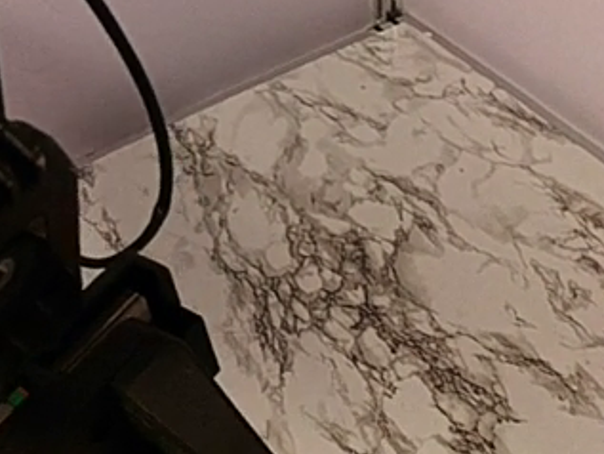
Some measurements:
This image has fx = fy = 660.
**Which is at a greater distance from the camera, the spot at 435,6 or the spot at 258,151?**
spot at 435,6

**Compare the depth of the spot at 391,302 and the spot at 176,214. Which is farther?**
spot at 176,214

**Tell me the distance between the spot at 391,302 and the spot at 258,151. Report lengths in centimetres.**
24.4

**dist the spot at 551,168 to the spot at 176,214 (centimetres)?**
39.8

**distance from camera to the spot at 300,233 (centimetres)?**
64.1

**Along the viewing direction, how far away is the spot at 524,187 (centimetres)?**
65.0

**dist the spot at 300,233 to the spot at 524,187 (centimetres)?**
23.5

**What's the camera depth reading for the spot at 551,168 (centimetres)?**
66.3

